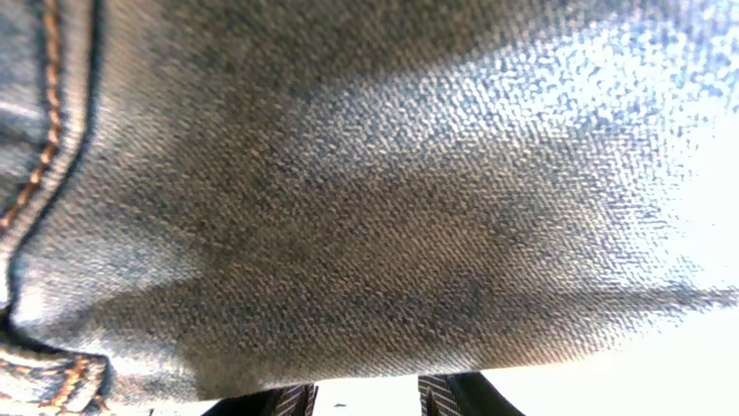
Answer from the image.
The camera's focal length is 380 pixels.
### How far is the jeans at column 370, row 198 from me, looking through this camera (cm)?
~6.5 cm

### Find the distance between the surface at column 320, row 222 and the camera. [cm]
~6.7 cm

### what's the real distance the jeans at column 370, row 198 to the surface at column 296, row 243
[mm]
~16 mm

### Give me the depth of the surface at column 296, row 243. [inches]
~2.7 in

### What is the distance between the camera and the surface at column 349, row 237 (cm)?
~6.8 cm

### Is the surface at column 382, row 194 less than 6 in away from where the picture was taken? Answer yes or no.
yes

